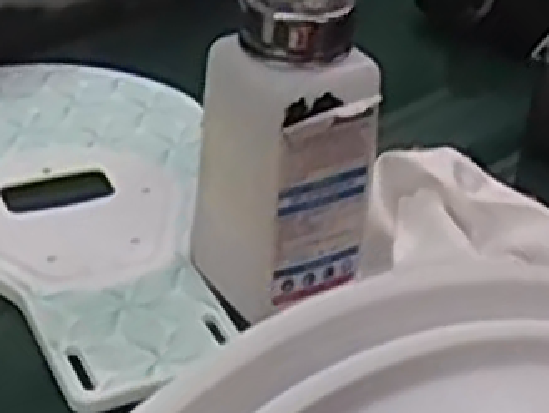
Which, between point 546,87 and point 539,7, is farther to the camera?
point 539,7

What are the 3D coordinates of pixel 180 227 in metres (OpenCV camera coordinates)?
(-0.040, 0.009, 0.492)

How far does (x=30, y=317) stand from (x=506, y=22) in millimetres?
372

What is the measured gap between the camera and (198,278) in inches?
18.33

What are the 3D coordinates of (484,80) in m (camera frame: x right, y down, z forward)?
(0.128, -0.076, 0.712)

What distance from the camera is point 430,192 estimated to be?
48.1cm

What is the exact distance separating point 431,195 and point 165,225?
0.373 feet

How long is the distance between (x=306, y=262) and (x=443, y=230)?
66mm

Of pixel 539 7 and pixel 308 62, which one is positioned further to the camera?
pixel 539 7

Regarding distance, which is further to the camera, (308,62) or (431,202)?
(431,202)

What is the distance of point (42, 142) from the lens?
55.1 centimetres

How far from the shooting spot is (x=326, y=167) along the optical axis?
1.378 feet

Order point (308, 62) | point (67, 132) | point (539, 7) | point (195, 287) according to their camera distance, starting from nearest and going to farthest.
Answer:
point (308, 62)
point (195, 287)
point (67, 132)
point (539, 7)

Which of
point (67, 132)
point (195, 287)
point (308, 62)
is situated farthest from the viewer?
point (67, 132)

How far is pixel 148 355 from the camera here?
0.419 metres

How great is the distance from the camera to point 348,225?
43.9cm

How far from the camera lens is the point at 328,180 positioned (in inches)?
16.77

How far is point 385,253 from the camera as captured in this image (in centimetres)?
46.9

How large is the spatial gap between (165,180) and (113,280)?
0.083m

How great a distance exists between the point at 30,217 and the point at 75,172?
4.1 centimetres

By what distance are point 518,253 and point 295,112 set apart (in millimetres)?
134

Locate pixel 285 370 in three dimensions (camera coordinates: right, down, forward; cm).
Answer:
(0.1, 1.3, 9.5)

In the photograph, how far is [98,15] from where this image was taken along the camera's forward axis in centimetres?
71.0
